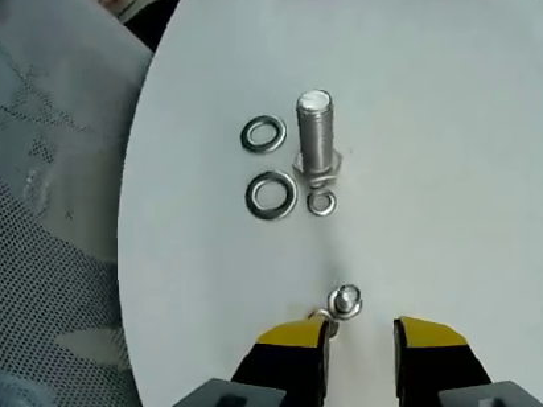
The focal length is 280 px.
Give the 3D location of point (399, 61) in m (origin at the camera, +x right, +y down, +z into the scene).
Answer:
(0.118, -0.142, 0.228)

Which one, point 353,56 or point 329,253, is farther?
point 353,56

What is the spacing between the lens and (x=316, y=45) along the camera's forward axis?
0.255 m

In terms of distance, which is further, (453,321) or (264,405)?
(453,321)

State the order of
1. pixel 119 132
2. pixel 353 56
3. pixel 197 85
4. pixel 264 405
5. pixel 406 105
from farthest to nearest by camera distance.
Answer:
pixel 119 132 > pixel 197 85 > pixel 353 56 > pixel 406 105 > pixel 264 405

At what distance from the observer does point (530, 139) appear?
16.7cm

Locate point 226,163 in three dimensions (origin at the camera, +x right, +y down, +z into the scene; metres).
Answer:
(-0.035, -0.030, 0.213)

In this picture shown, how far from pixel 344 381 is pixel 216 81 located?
10.73 inches

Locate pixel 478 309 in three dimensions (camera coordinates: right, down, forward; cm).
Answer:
(12.6, 7.1, 13.2)

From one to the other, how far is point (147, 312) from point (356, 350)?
0.145 m

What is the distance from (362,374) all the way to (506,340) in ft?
0.327

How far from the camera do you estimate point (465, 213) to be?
0.158 m

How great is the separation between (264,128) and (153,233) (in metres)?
0.119

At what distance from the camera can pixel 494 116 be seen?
183 millimetres

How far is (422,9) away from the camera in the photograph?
268 mm

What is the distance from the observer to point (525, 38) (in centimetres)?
22.5

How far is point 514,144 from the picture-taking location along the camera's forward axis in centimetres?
16.9

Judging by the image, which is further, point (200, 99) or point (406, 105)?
point (200, 99)

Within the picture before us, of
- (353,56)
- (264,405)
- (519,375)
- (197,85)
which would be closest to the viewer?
(264,405)

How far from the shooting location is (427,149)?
18.3 centimetres

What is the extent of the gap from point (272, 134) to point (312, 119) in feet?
0.274

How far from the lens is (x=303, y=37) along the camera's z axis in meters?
0.265

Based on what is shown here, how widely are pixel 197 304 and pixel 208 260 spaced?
3.1 centimetres
